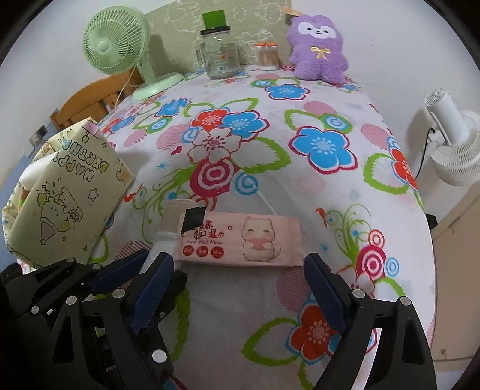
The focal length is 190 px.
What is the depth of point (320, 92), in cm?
27.2
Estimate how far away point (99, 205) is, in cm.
15.2
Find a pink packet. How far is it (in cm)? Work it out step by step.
Position in the image: (227, 238)
Endpoints: (178, 236), (300, 242)
Size in the image = √((300 - 178)² + (242 - 236)²) = 122 px
Physical size ≈ 9.0 cm
Distance = focal length × physical size / size in the image = 190 × 9.0 / 122 = 14.0 cm
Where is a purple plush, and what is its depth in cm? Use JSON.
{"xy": [317, 57], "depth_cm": 26.8}
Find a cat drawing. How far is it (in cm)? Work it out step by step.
Position in the image: (257, 233)
Endpoints: (244, 239), (274, 238)
Size in the image = √((274 - 244)² + (239 - 238)²) = 30 px
Physical size ≈ 2.2 cm
Distance = focal length × physical size / size in the image = 190 × 2.2 / 30 = 13.9 cm
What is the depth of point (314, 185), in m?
0.16
